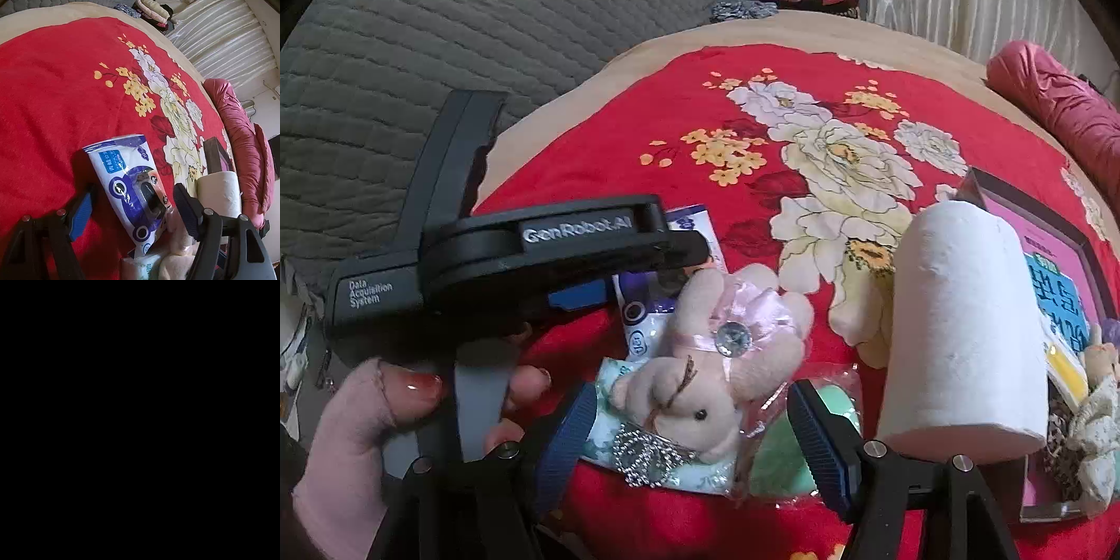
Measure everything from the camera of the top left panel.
Which lies at the greater depth: the maroon quilt at <243, 137> or the spot at <227, 81>? Use a full sentence.
Out of the maroon quilt at <243, 137> and the spot at <227, 81>, the one further from the camera is the spot at <227, 81>.

What distance separates the maroon quilt at <243, 137> from the spot at <178, 238>? Use a full sentence.
A string stretched from the maroon quilt at <243, 137> to the spot at <178, 238> would measure 1043 mm.

For this image, determine the depth of the spot at <121, 134>. Use a full sentence.
The estimated depth of the spot at <121, 134> from the camera is 145 mm.

From where this photo was taken, how far away is the spot at <237, 84>? Use a full sentence.
The spot at <237, 84> lies at roughly 2403 mm from the camera.

